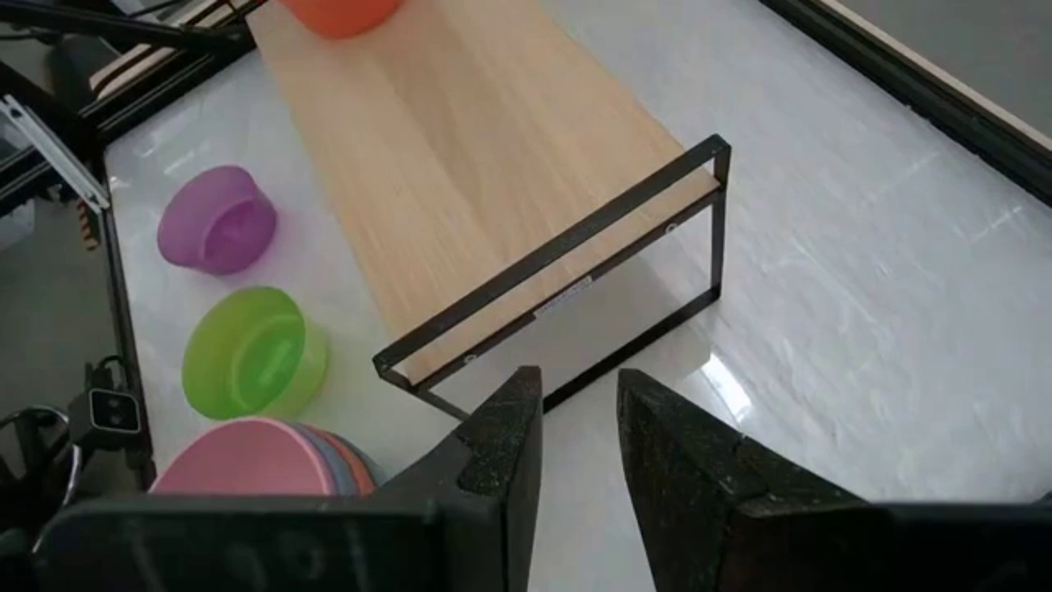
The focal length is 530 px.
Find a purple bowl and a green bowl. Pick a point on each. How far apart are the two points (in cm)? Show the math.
Purple bowl: at (221, 216), depth ≈ 58.7 cm
Green bowl: at (257, 347), depth ≈ 50.5 cm
Gap across the image ≈ 16.2 cm
Depth gap = 58.7 - 50.5 = 8.2 cm
Straight-line distance = sqrt(gap across the image^2 + depth gap^2) = sqrt(16.2^2 + 8.2^2) = 18.2 cm
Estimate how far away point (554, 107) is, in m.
0.336
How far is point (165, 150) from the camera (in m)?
0.716
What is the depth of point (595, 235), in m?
0.277
